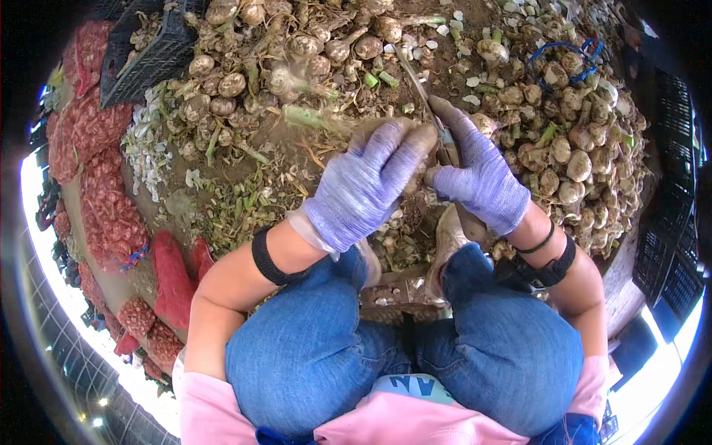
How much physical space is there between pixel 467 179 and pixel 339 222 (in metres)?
0.121

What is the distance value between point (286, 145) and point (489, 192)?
44.5cm

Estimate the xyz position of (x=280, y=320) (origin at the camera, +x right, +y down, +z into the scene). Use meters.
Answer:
(-0.077, 0.089, 0.178)

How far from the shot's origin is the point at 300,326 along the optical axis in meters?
0.178

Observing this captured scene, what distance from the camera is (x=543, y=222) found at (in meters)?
0.172

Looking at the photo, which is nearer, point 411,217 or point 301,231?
point 301,231

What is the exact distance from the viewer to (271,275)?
22.7 cm

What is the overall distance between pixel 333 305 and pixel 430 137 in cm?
19.0

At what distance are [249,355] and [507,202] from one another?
0.825 feet

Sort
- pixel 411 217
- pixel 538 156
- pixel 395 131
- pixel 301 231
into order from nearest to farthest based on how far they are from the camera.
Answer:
pixel 395 131
pixel 301 231
pixel 538 156
pixel 411 217

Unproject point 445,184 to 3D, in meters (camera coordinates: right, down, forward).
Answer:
(0.068, -0.031, 0.184)

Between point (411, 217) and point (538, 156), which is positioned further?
point (411, 217)

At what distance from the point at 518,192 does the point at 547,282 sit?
0.113m

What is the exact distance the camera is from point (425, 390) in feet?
0.570

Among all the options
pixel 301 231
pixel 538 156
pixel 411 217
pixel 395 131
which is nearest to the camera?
pixel 395 131

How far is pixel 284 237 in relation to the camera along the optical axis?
22.9 cm

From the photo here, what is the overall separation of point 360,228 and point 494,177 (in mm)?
133

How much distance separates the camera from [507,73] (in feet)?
1.097

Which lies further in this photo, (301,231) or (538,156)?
(538,156)

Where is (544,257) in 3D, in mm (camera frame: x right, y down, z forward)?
(183, 38, 177)

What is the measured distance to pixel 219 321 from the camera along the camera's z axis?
0.635 ft

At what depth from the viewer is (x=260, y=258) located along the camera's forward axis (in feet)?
0.724

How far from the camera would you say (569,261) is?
0.543 feet
